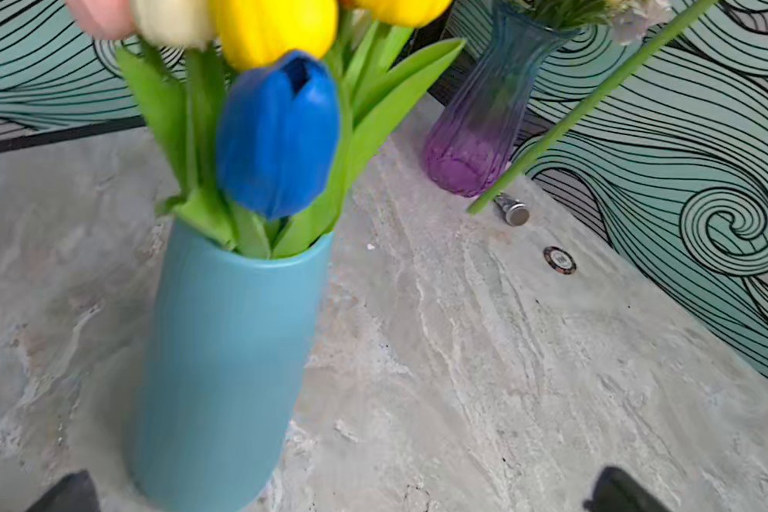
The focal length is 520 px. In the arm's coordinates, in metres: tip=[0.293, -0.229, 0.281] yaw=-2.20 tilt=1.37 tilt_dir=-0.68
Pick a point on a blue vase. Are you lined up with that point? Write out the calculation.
Blue vase: pixel (220, 369)
Going straight down, the gripper lands: below the image
Gap right in the image: about -0.026 m
Gap up in the image: about 0.101 m
Image right, in the arm's axes = (cos(yaw), sin(yaw)) = (cos(-2.20), sin(-2.20)) = (-0.589, -0.808)
Image up, in the arm's axes = (-sin(yaw), cos(yaw)) = (0.808, -0.589)
Move = gap right * image right + gap up * image up = -0.026 * (-0.589, -0.808) + 0.101 * (0.808, -0.589) = (0.097, -0.038) m
New position = tip + move = (0.293, -0.229) + (0.097, -0.038) = (0.390, -0.267) m
Length of the move = sqrt(0.097^2 + (-0.038)^2) = 0.104 m
Lined up (within 0.02 m)? 0.104 >= 0.02, so no
